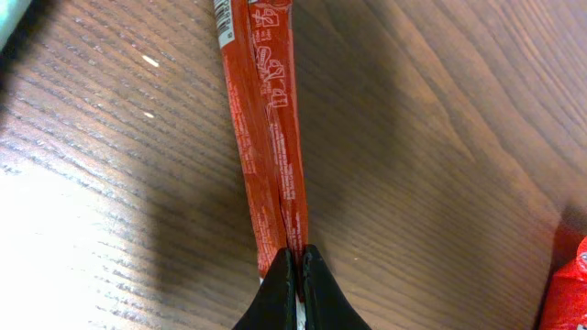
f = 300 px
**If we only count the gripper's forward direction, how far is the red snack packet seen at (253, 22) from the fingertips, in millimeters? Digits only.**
42

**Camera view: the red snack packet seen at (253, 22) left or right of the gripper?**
left

